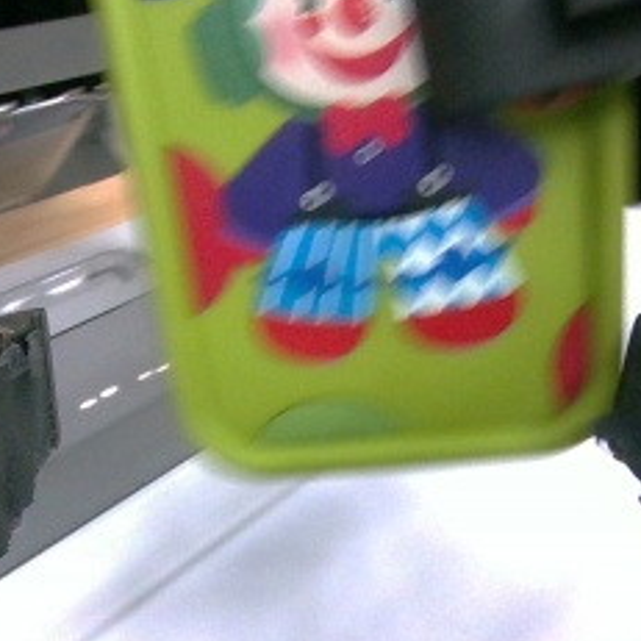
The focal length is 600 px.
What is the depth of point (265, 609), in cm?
21.8
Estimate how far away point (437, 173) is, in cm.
8.5
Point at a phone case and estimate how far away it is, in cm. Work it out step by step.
Pixel: (387, 242)
Edge pixels: (148, 227), (620, 227)
Apparent size = 620 - 148 = 472 px
Real size ≈ 6.8 cm
Depth = focal length · real size / apparent size = 600 · 6.8 / 472 = 8.6 cm
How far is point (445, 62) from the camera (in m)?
0.075
